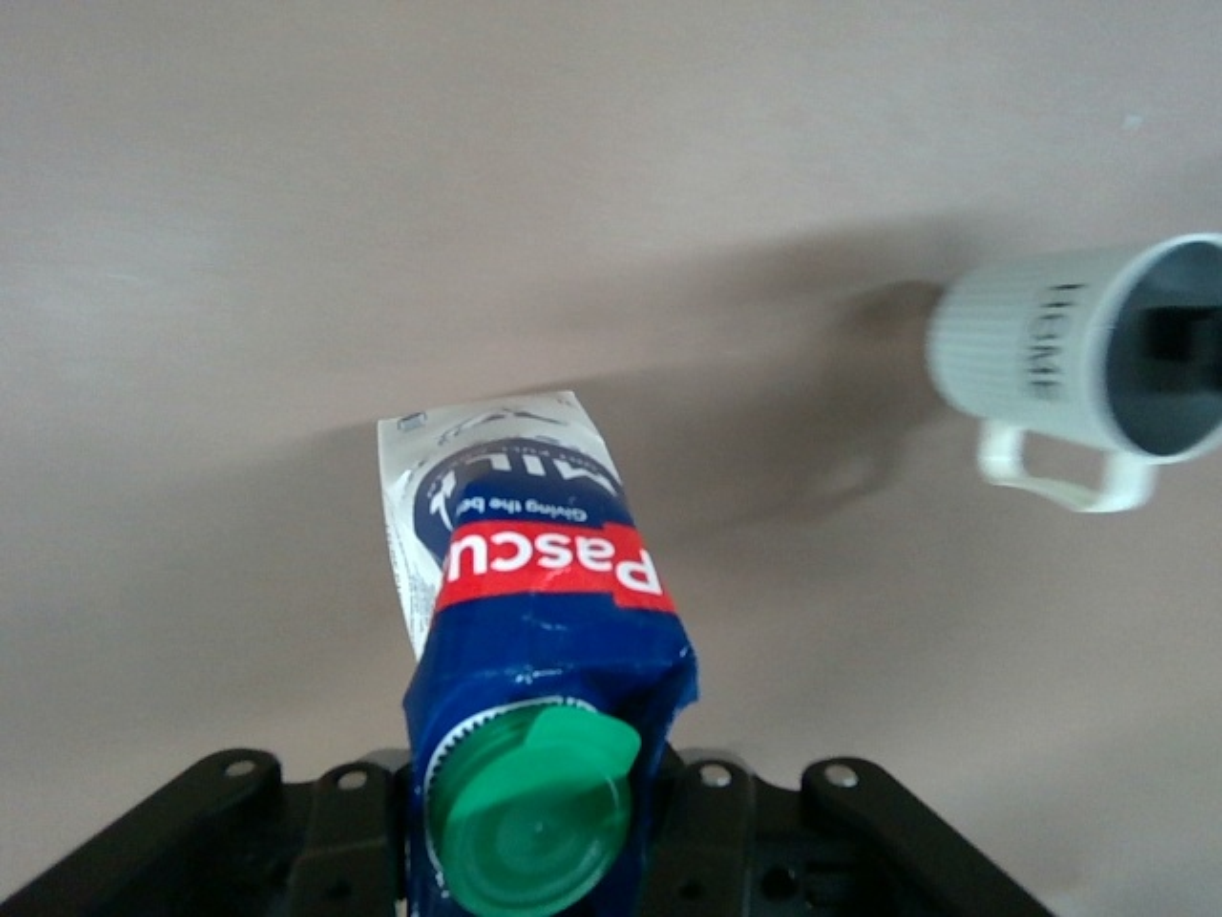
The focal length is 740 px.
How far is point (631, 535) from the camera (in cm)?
14.5
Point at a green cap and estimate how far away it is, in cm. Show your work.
Position in the image: (527, 797)
Edge pixels: (428, 810), (631, 810)
Apparent span = 631 - 428 = 203 px
Physical span: about 2.9 cm
Distance = focal length * physical span / apparent span = 740 * 2.9 / 203 = 10.6 cm
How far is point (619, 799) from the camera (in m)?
0.110
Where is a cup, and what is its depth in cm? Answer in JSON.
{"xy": [1093, 348], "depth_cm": 25.2}
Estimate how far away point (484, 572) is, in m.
0.130
